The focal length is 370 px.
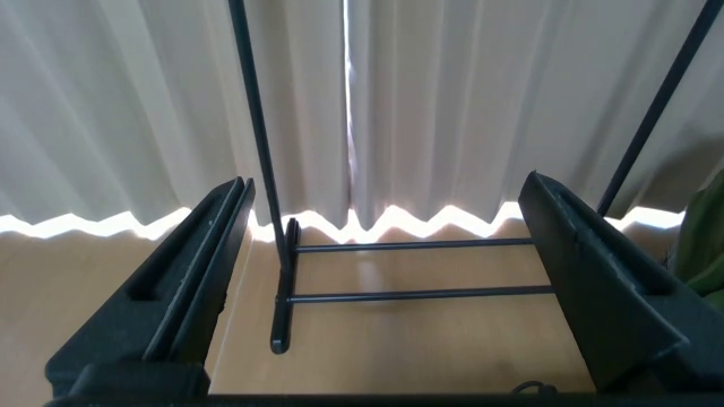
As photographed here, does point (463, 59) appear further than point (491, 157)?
No

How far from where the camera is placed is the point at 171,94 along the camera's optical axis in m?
0.821

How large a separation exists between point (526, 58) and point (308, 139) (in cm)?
52.7

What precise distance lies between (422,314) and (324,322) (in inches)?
9.23

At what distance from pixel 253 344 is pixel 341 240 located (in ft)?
1.203

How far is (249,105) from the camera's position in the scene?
25.50 inches

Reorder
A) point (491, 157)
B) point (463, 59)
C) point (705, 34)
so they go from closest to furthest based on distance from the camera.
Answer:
point (705, 34) → point (463, 59) → point (491, 157)

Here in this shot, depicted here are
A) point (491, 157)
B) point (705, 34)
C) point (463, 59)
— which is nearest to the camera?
point (705, 34)

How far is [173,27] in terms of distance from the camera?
73.8 cm

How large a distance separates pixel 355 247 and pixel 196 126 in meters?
0.512

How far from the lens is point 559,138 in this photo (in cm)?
92.5

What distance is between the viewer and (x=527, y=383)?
0.754m

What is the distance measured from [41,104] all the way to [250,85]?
0.607 meters

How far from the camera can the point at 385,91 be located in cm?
84.0

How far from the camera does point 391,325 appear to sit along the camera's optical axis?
2.839 ft

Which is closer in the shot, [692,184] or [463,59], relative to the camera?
[463,59]

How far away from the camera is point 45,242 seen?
3.573 ft

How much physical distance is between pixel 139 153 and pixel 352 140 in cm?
56.1

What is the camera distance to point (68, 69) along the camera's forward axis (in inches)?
31.40

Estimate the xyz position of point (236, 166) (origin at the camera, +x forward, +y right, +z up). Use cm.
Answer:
(100.5, -33.3, 9.7)

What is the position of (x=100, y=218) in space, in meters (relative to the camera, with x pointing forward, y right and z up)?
(1.100, -0.776, -0.049)

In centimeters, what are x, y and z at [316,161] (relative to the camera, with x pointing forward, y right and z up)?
(96.8, -11.4, 10.8)

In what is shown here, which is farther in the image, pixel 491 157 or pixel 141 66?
pixel 491 157
